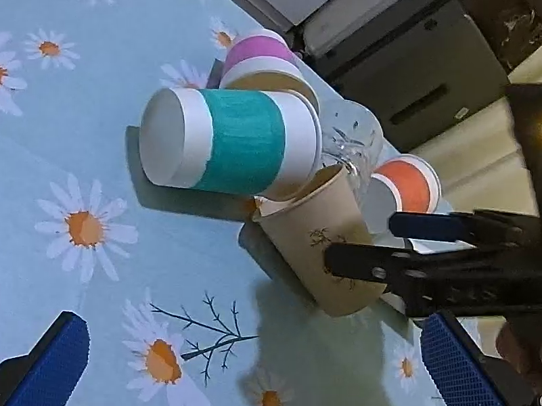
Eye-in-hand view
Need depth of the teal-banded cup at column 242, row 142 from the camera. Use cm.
Roughly 22.2 cm.

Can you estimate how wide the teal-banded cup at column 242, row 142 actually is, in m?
About 0.058 m.

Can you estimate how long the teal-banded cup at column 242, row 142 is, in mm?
About 108 mm, I think.

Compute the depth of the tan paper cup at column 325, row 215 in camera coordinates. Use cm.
Depth: 25.0 cm.

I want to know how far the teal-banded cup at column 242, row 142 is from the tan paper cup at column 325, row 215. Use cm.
The distance is about 6.9 cm.

